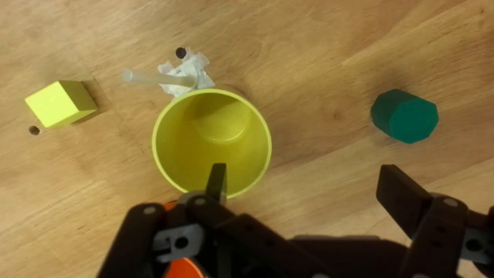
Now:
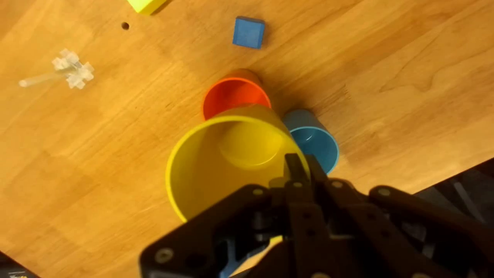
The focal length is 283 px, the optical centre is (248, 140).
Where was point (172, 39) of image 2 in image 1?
[96, 155]
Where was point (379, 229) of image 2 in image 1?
on the gripper
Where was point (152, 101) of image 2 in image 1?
[60, 221]
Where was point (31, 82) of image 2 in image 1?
out of view
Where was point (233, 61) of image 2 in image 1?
[173, 190]
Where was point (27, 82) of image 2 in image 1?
out of view
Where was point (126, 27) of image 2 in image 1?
[35, 131]
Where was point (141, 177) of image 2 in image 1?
out of view
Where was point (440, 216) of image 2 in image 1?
on the gripper
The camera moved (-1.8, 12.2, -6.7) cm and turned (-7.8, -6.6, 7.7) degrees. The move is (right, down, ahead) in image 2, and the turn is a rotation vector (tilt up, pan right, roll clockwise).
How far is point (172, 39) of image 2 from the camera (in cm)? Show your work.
In image 1: (96, 155)
Lens distortion: small
With the camera's turn undone = (96, 155) rotated by (7.8, 6.6, -7.7) degrees = (137, 134)
Parallax in y = 134 - 39 = 95 px
Pixels from centre = 134 - 140 = -6 px
Depth = (focal length * move down - pixels from centre * move ahead) / parallax = (283 * 12.2 - (-6) * (-6.7)) / 95 = (3452.6 - 40.2) / 95 = 3412.4 / 95 = 35.9 cm
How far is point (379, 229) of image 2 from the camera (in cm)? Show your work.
In image 1: it moves with the camera, so can't triangulate
Depth ≈ 9.1 cm
